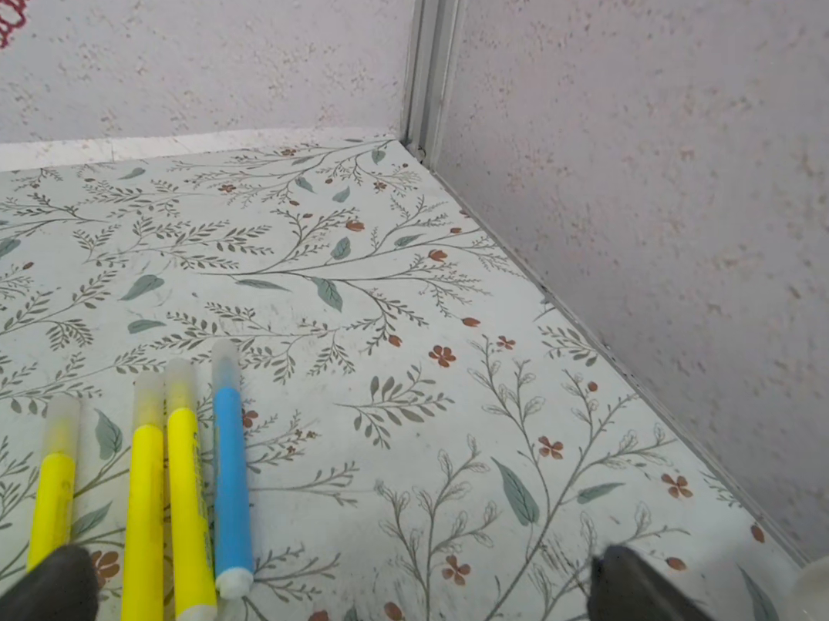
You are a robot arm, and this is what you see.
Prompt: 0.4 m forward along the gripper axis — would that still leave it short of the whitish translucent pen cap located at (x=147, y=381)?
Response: No

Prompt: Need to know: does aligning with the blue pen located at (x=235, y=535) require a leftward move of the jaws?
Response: Yes

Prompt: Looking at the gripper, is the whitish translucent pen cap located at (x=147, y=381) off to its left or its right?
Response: left

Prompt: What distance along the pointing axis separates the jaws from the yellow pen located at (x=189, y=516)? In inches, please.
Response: 3.9

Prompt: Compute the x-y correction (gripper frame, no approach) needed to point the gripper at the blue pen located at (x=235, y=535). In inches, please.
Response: 1.9 left / 4.0 down

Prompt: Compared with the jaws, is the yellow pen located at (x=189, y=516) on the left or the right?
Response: left

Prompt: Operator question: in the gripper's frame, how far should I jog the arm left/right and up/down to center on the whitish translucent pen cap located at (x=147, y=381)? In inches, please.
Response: 4.4 left / 3.4 down

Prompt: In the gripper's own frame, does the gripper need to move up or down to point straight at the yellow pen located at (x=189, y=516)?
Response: down

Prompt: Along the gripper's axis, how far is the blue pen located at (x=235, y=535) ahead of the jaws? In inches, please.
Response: 3.6

